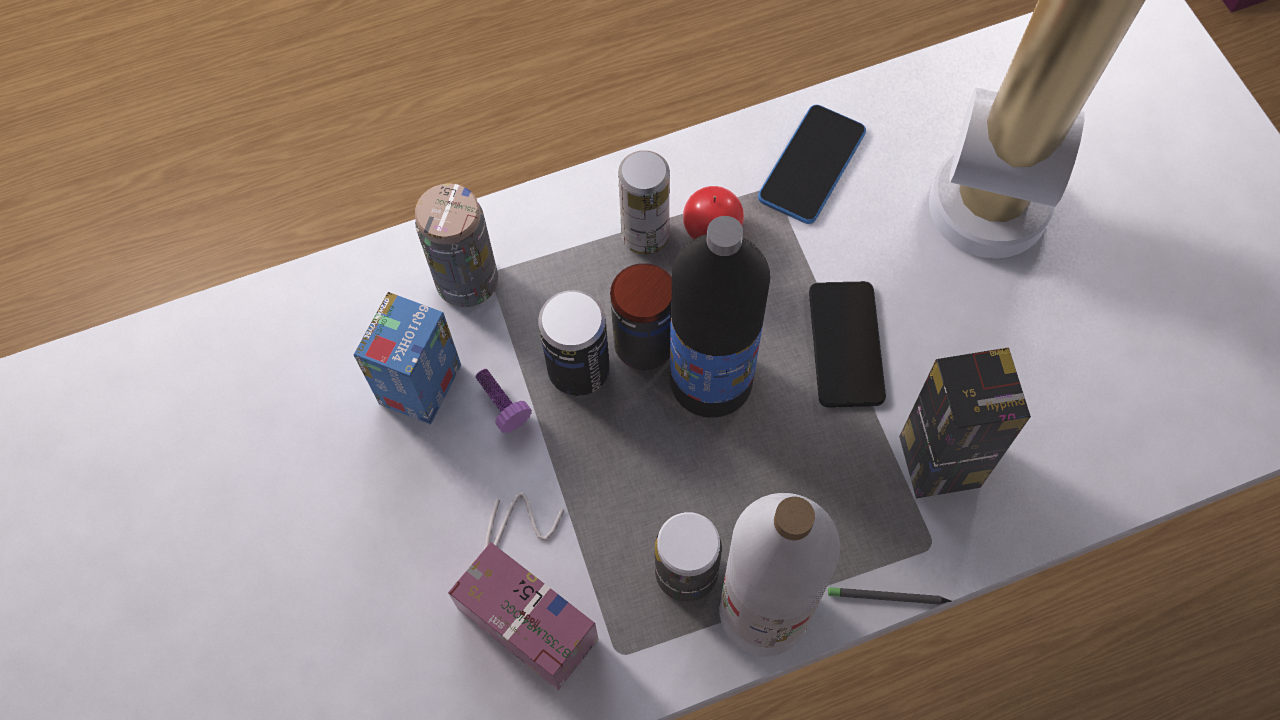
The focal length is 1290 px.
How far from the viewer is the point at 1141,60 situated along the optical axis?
1524mm

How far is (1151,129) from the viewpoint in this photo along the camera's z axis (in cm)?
148.4

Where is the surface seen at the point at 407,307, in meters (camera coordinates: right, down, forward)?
(-0.227, -0.051, 1.259)

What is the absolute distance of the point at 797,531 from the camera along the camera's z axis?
97.1cm

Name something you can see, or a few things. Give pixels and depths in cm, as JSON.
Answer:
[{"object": "bolt", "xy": [504, 404], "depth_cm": 132.5}]

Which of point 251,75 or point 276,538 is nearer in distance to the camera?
point 276,538

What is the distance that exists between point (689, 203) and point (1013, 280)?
1.193ft

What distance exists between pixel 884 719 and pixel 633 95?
120.8 cm

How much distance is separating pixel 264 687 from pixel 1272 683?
1522mm

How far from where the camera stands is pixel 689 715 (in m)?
1.957

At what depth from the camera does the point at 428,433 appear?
1.341 meters

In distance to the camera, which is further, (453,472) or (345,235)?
(345,235)

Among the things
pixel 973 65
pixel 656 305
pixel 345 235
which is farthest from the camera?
pixel 345 235

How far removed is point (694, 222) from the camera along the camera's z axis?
1.385 meters

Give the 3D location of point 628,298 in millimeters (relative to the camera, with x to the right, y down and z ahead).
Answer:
(-11, -60, 1266)

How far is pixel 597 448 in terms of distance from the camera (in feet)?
4.369

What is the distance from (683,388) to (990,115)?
0.406 meters

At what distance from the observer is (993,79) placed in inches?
59.65
